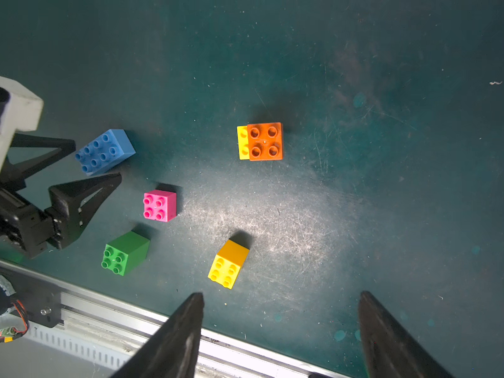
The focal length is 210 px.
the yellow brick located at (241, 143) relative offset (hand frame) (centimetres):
left: 3.4 / up: 2.7 / forward: 15.1
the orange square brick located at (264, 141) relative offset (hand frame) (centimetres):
left: 0.9 / up: 3.5 / forward: 13.1
